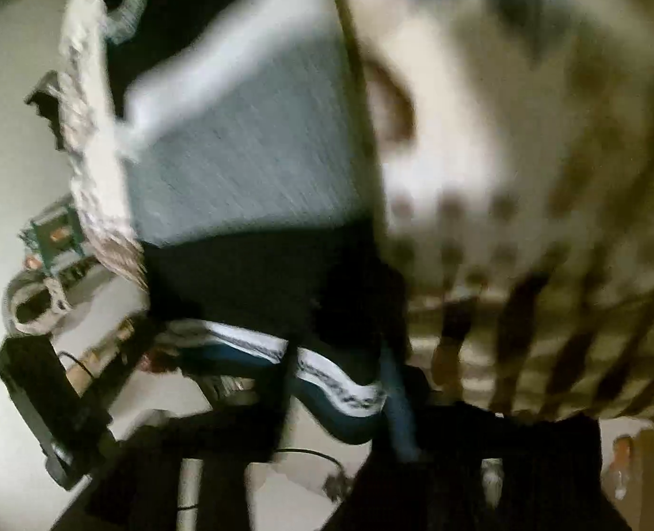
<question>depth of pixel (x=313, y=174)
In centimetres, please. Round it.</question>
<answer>9 cm</answer>
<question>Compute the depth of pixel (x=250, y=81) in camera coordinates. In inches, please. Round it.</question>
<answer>3 in</answer>
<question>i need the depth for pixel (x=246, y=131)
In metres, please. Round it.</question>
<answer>0.09 m</answer>
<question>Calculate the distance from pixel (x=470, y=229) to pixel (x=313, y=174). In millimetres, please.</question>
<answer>49 mm</answer>
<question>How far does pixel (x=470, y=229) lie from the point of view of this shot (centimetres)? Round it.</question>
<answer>7 cm</answer>
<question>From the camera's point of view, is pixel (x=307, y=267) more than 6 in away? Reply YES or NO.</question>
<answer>NO</answer>
